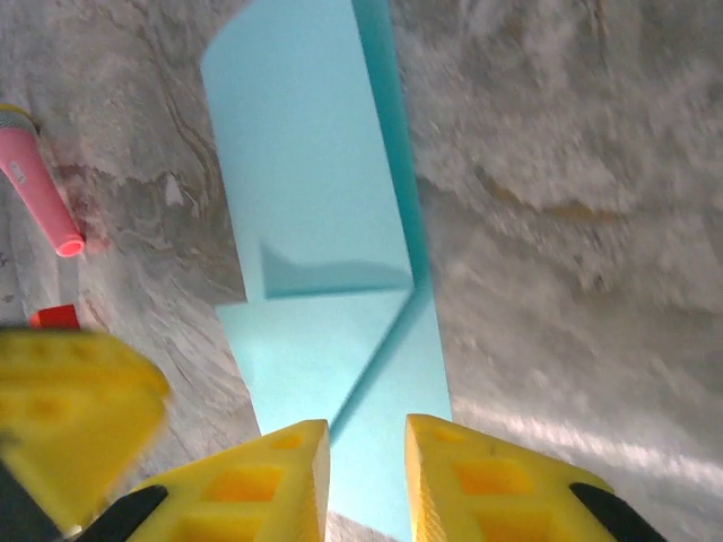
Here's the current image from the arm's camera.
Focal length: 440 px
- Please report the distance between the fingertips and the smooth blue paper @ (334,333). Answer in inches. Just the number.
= 3.1
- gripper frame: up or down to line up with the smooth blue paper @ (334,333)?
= down
